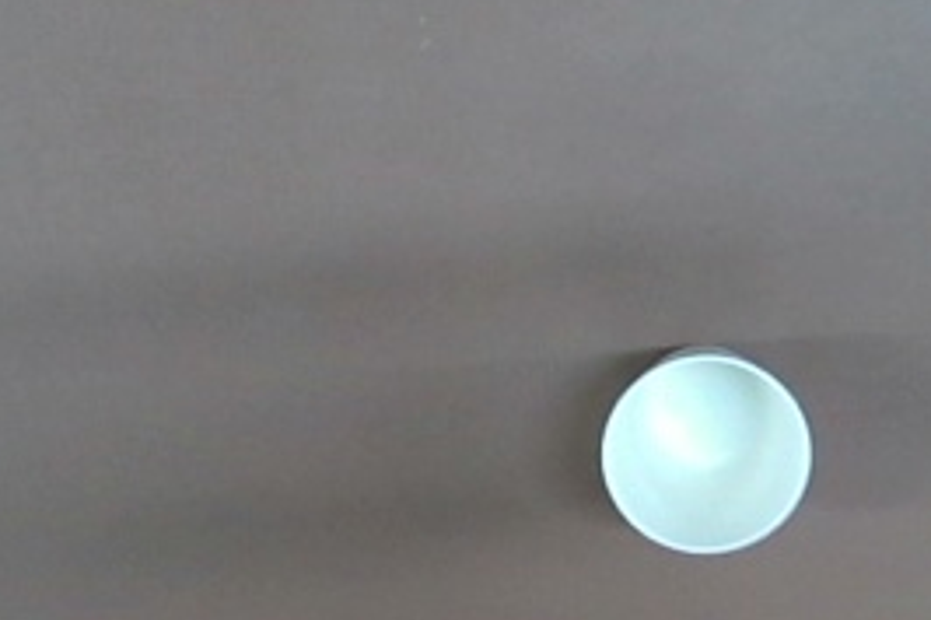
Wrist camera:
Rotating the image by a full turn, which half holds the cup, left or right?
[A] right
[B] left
A
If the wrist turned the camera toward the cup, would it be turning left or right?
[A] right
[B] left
A
